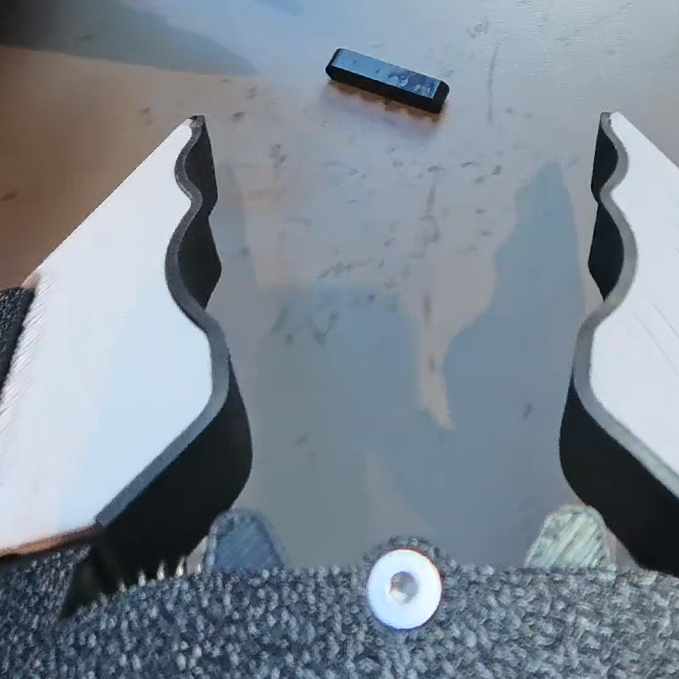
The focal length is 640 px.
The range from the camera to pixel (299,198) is 7.3 inches.
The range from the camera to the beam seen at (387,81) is 7.1 inches.
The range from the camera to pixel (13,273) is 7.5 inches.
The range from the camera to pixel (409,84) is 7.1 inches.
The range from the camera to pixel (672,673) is 2.1 inches.
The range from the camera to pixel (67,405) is 3.1 inches.
